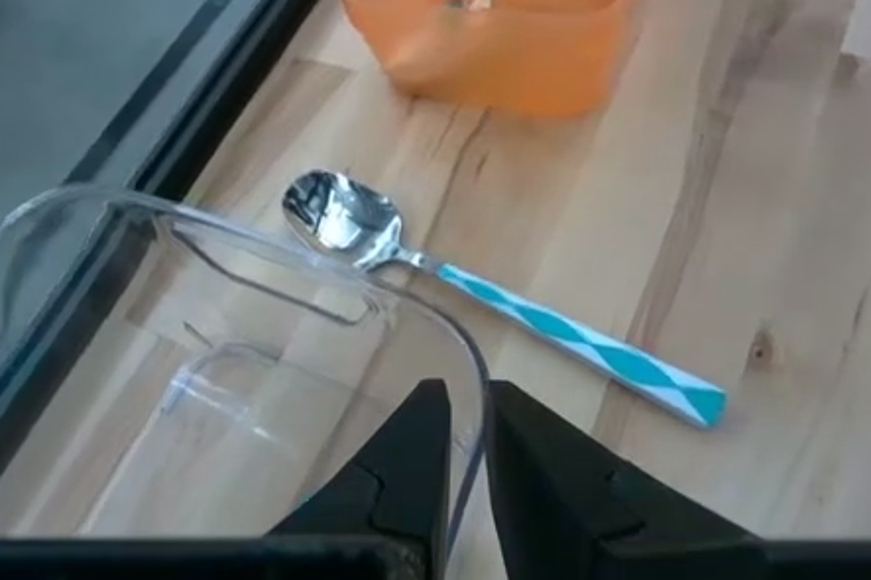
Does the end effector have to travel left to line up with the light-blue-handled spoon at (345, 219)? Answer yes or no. Yes
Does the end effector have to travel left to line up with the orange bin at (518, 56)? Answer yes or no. No
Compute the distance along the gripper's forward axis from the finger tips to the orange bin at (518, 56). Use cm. 19.3
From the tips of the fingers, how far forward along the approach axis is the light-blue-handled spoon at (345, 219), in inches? 7.0
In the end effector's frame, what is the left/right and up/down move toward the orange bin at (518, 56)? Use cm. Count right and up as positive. (3.6, 5.9)
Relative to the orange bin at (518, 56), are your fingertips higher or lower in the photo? Lower
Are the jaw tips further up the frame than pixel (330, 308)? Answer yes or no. No
